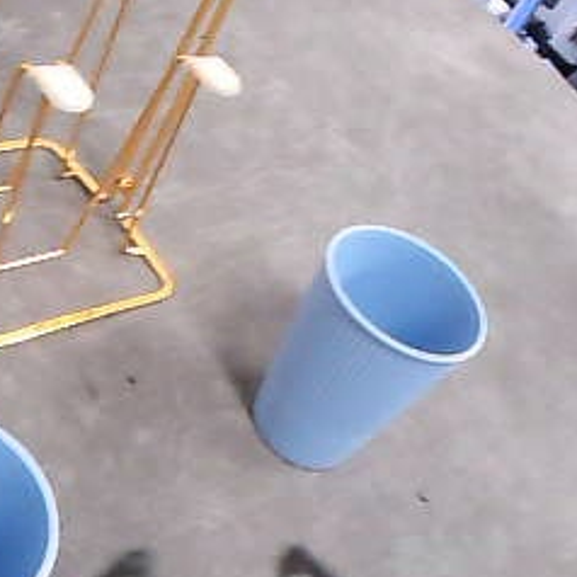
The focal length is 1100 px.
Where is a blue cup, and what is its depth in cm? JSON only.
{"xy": [360, 367], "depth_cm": 47.9}
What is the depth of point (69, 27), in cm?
72.2
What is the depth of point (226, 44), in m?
0.787
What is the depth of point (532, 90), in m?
0.946
